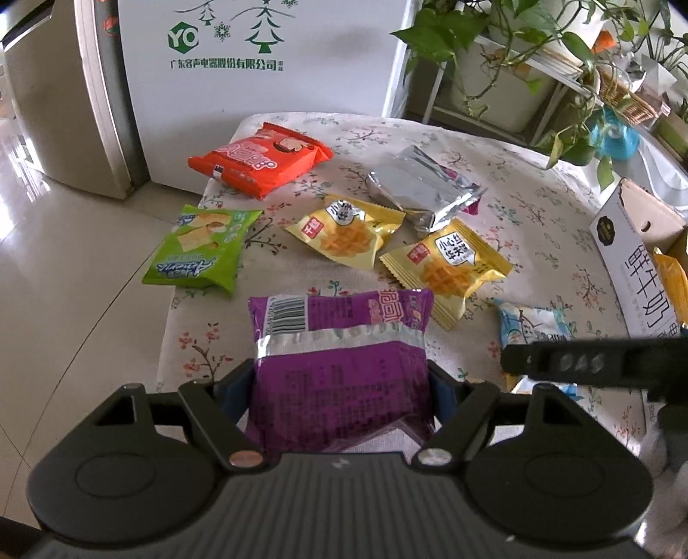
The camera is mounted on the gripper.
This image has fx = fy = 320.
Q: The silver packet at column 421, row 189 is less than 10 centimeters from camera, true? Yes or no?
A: No.
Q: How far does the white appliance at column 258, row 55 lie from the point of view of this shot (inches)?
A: I'd estimate 14.2 inches.
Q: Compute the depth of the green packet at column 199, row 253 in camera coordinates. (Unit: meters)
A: It's 0.200 meters away.
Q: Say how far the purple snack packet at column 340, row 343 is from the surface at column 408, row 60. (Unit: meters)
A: Straight line: 0.486 meters.
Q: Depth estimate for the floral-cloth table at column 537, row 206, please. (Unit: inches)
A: Depth: 12.8 inches.
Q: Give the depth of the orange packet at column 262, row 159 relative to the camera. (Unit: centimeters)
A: 25.2 centimeters from the camera.
